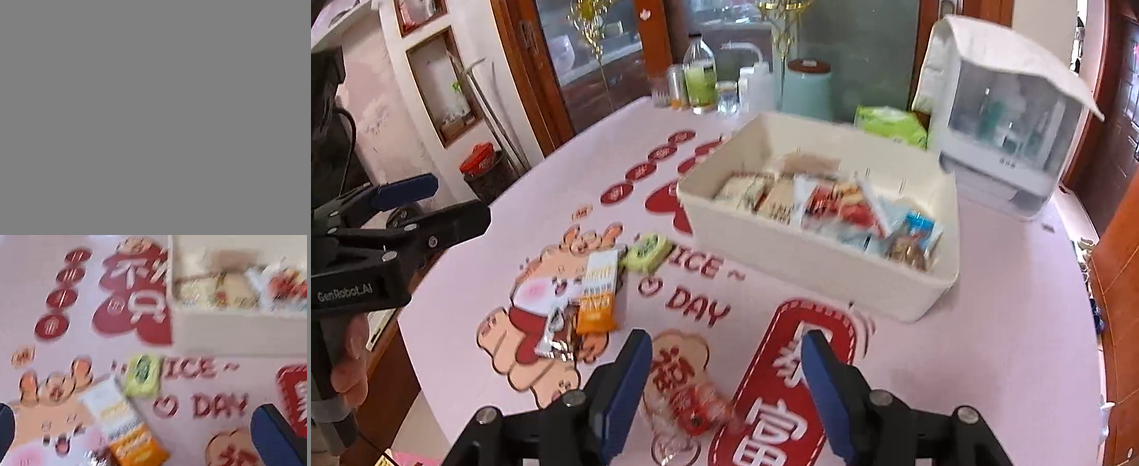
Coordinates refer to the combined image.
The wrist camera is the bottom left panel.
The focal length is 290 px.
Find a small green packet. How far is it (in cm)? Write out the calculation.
Position in the image: (142, 376)
Endpoints: (124, 374), (160, 379)
Size in the image = sqrt((160 - 124)^2 + (379 - 374)^2) = 36 px
Real size: about 4.4 cm
Distance = focal length * real size / size in the image = 290 * 4.4 / 36 = 35.4 cm
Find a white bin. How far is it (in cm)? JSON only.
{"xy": [268, 331], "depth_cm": 32.6}
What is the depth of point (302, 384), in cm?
32.6
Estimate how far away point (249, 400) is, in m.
0.321
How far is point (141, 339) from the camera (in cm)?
40.3
